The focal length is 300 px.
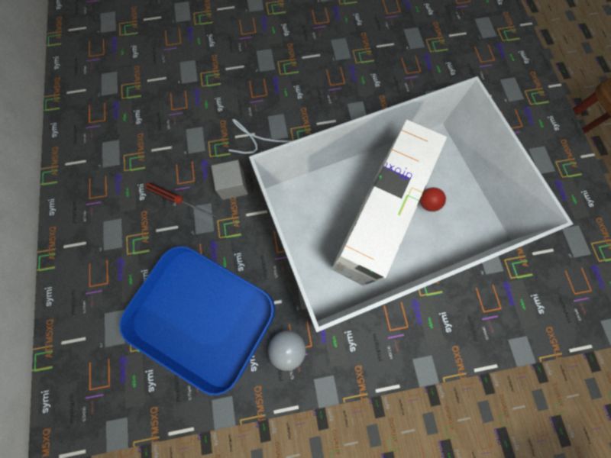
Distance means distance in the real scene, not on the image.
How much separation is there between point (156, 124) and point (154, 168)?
95 millimetres

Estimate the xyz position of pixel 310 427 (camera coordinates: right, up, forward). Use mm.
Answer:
(18, -707, 1054)

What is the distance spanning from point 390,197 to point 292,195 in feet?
0.676

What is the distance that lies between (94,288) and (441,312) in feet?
1.913

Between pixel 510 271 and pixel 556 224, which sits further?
pixel 510 271

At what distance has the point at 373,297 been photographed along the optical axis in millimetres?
494

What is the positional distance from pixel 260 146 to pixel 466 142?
1.242 feet

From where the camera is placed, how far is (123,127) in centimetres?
57.7

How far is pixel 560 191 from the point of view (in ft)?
1.791

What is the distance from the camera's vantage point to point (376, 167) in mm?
554

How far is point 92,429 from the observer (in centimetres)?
44.7

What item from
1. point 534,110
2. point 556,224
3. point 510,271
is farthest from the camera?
point 534,110

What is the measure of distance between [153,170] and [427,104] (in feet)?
1.633

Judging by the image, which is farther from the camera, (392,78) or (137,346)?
(392,78)

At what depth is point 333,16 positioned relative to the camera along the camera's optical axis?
648mm

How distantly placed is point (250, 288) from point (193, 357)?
0.448 feet

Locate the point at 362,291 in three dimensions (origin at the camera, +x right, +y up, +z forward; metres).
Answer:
(0.096, -0.105, 0.497)

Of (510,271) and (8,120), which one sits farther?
(8,120)

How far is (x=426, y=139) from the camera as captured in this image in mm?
407

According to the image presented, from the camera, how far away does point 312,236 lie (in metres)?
0.520

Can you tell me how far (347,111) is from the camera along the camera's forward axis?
58.7 cm

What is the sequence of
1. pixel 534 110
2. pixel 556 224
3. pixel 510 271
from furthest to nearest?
pixel 534 110 → pixel 510 271 → pixel 556 224

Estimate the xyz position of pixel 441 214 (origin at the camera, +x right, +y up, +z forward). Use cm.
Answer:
(24.3, 2.5, 53.1)
